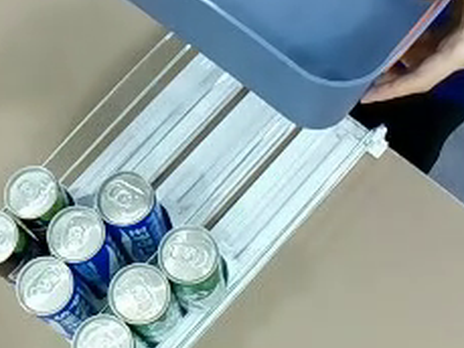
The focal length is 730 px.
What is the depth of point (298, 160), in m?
0.760
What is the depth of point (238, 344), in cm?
71.7
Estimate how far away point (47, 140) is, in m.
0.820
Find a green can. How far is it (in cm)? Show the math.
Position in the image: (193, 262)
Opposite edges: (168, 280), (220, 253)
Size in pixels = √((220 - 168)² + (280 - 253)²) = 59 px
True size ≈ 4.9 cm
Depth = focal length × true size / size in pixels = 730 × 4.9 / 59 = 60.6 cm
